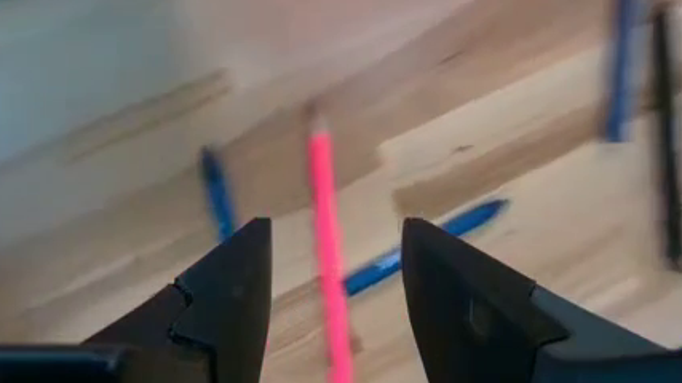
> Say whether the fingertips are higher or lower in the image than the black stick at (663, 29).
Lower.
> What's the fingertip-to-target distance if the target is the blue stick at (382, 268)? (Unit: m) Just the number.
0.134
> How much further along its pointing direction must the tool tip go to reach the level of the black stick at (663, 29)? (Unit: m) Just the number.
0.171
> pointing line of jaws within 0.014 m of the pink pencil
Nope.
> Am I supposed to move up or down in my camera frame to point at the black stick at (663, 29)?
up
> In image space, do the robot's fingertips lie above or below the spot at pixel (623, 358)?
Above.
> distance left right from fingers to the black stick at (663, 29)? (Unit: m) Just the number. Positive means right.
0.175
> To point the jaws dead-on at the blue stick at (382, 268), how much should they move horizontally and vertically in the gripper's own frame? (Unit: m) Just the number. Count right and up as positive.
[0.027, -0.074]
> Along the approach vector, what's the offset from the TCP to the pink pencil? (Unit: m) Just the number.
0.112
